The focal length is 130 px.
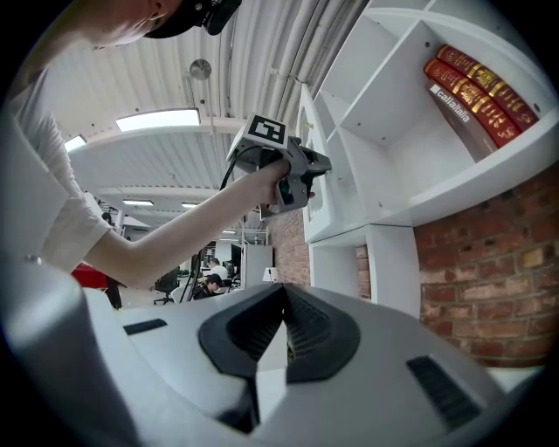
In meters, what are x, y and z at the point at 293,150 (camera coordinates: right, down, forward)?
(0.016, -0.101, 0.178)

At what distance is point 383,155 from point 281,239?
1884mm

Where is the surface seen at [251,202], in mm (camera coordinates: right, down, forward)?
(-48, -28, 199)

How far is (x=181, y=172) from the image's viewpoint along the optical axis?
2.365 m

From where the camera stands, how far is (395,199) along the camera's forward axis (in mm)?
306

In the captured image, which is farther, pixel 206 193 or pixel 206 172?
pixel 206 193

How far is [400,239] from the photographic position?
0.888 feet

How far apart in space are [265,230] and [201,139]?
2.378 meters

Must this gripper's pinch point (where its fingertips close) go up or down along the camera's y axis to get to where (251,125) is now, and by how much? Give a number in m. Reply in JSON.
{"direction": "up", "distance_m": 0.186}

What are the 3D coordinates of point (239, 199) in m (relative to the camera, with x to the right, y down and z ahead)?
(-0.063, -0.031, 0.189)

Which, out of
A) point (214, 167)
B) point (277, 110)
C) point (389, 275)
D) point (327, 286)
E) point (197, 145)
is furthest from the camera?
point (214, 167)

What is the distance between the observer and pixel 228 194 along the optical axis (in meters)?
0.185

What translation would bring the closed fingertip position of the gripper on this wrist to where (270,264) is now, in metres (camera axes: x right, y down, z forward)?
(-0.221, 0.793, 2.352)

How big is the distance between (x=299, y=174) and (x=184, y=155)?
2745 mm

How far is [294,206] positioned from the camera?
194mm

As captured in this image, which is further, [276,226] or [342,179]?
[276,226]

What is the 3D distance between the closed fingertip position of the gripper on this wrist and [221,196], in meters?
0.143

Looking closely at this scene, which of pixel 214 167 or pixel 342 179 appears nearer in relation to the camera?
pixel 342 179

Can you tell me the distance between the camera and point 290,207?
0.192 metres

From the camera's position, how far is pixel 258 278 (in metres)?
2.288

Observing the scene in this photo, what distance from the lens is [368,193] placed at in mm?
274

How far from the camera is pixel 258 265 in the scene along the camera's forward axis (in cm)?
237.4

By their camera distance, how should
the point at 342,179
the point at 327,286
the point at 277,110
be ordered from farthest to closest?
the point at 277,110
the point at 342,179
the point at 327,286

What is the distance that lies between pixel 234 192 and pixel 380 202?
32.3 cm

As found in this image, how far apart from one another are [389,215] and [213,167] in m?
2.849

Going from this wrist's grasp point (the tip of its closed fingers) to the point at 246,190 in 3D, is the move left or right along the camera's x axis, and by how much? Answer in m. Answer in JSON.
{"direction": "left", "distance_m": 0.046}

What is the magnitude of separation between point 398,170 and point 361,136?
0.594 ft
